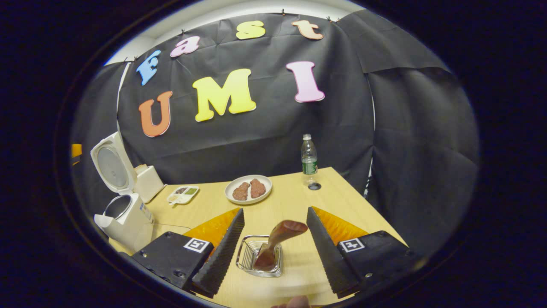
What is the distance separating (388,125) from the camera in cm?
61.0

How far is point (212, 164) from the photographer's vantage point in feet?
2.402

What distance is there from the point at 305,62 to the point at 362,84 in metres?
0.427

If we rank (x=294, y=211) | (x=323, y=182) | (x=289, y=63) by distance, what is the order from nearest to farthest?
(x=294, y=211) → (x=323, y=182) → (x=289, y=63)

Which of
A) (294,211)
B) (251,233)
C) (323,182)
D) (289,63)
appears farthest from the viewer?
(289,63)

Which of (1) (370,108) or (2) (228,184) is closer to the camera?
(2) (228,184)

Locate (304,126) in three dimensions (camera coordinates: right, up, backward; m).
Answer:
(0.163, 0.191, -0.741)

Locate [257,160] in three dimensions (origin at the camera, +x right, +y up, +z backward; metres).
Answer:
(-0.097, -0.023, -0.763)

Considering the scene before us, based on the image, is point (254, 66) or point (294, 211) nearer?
point (294, 211)

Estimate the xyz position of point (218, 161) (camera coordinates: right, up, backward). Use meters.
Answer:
(-0.322, -0.031, -0.734)

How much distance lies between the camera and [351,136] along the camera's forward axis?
0.772 metres

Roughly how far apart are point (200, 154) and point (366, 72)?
1.253 metres

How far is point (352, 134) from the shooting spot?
0.770 meters

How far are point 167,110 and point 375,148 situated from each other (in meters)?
1.419

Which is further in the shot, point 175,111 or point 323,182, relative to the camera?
point 175,111

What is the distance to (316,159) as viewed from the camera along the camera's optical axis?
51.8 centimetres

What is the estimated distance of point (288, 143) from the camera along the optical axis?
0.757m

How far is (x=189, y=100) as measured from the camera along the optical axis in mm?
642

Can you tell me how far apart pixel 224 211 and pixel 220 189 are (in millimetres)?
184

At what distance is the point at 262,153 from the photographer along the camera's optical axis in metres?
0.756

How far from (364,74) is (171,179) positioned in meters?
1.584

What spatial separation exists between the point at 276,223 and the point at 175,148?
2.427ft

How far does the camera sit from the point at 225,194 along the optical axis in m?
0.517
